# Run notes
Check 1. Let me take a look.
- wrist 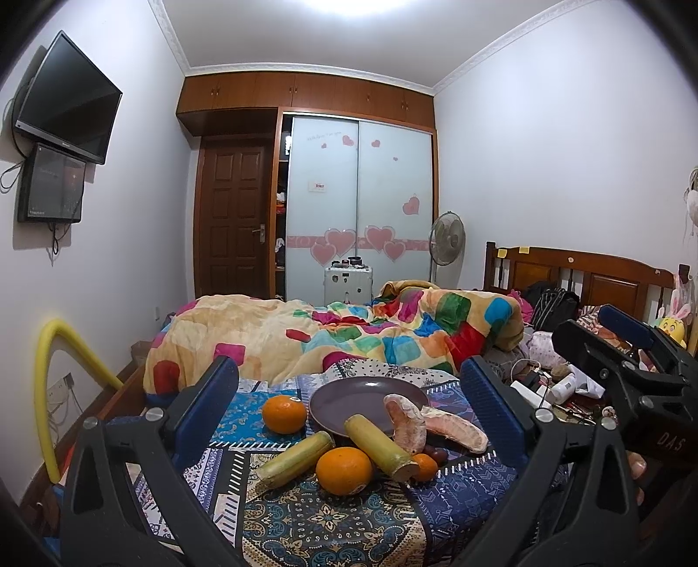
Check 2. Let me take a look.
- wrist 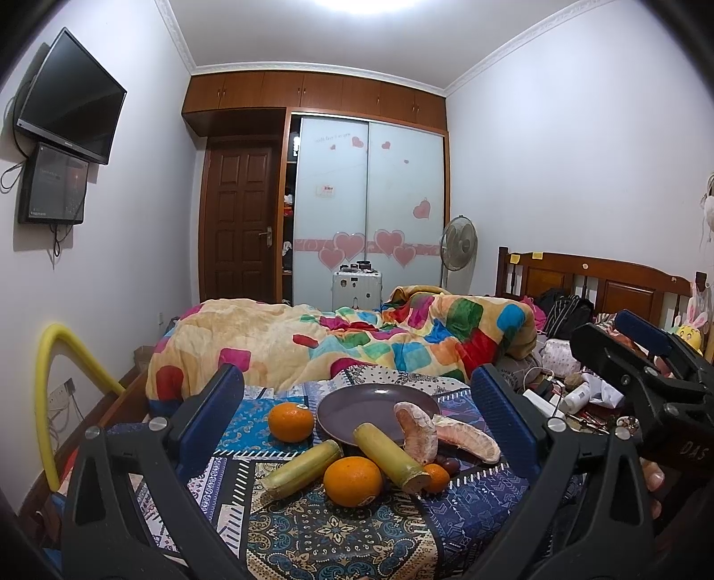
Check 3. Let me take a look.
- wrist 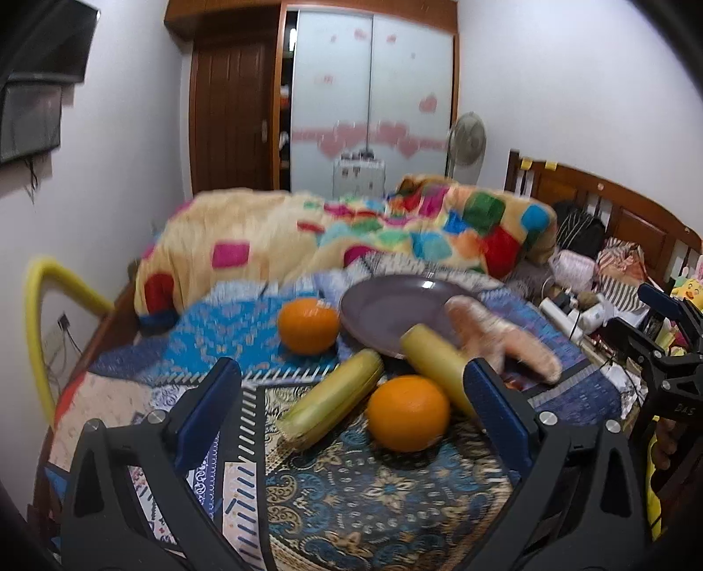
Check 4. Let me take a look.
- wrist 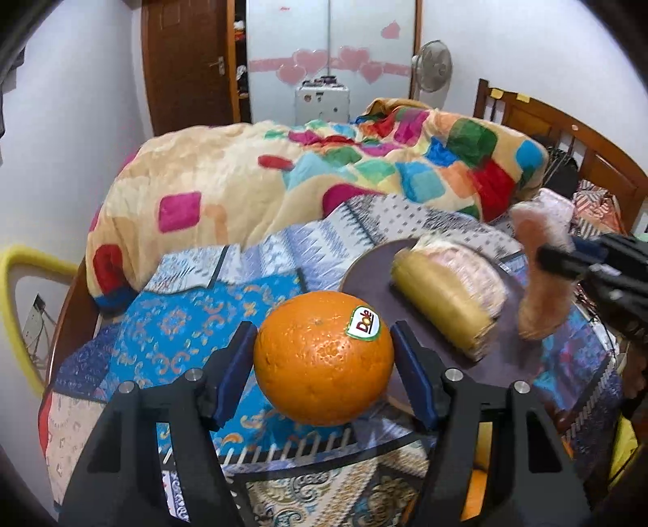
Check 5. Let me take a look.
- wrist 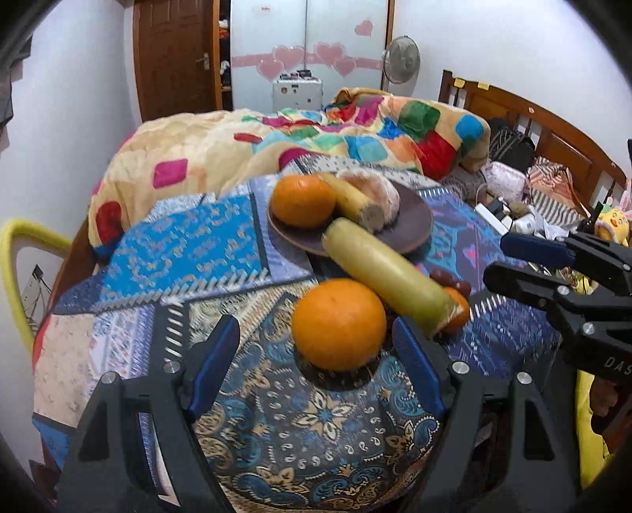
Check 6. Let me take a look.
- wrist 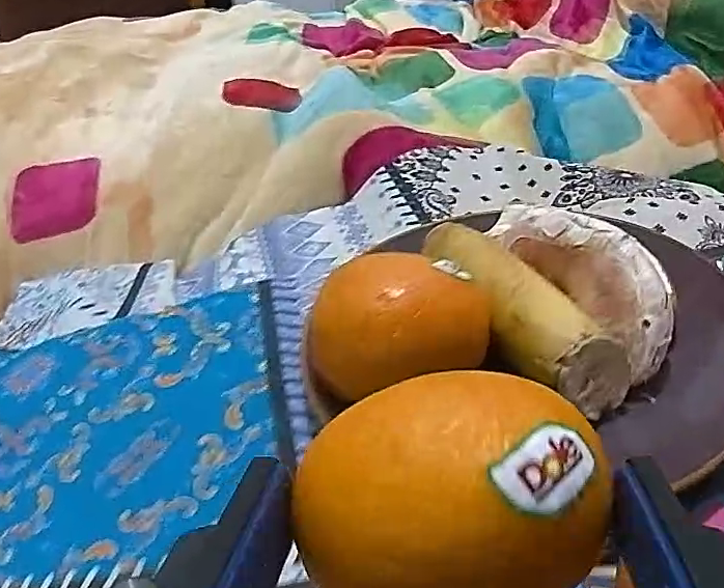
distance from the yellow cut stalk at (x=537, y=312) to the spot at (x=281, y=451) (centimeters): 11
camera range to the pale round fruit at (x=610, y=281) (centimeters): 24
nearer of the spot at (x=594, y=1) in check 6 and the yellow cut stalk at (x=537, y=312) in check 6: yellow cut stalk at (x=537, y=312) in check 6
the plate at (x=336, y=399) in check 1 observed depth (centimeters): 44
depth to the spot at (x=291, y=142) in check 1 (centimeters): 212
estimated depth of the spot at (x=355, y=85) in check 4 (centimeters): 163
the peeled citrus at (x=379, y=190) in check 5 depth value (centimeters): 27
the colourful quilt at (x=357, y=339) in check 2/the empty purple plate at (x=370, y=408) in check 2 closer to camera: empty purple plate
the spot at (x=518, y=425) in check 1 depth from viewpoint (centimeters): 6
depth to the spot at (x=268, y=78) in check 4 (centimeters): 146
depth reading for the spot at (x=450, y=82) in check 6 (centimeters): 65
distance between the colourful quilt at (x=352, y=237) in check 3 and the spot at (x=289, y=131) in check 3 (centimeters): 171
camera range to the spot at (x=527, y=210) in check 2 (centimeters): 151
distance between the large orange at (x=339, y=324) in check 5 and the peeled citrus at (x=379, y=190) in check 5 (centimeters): 19
